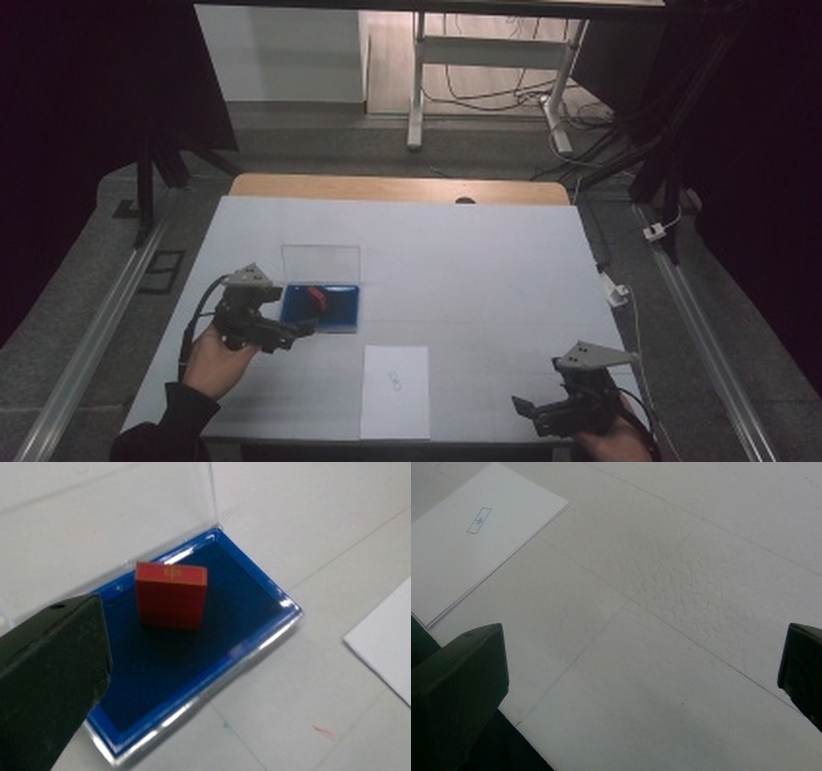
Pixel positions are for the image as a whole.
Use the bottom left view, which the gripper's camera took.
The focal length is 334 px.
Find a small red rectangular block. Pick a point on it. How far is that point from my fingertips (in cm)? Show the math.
Where the fingertips would meet: pixel (264, 622), depth ~ 10.8 cm
Small red rectangular block: pixel (172, 594), depth ~ 15.9 cm
Ahead = object depth - fingertip depth = 15.9 - 10.8 = 5.1 cm
Right of the fingertips ~ -4.2 cm
Down from the fingertips ~ -1.6 cm
Total distance = sqrt(ahead**2 + right**2 + down**2) = sqrt(5.1**2 + (-4.2)**2 + (-1.6)**2) = 6.8 cm
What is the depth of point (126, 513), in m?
0.237
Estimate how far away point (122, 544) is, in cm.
22.4
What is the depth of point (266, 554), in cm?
24.7
